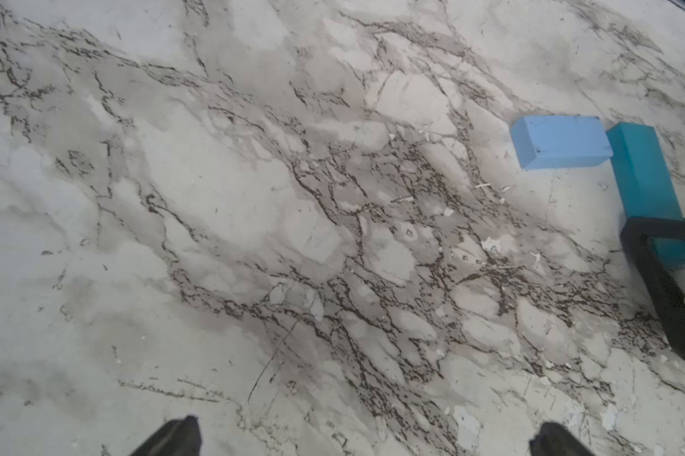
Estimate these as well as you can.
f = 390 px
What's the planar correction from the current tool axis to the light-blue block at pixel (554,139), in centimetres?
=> It's 12cm right and 2cm up in the gripper's frame.
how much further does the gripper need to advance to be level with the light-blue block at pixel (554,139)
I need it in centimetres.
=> It's 17cm.
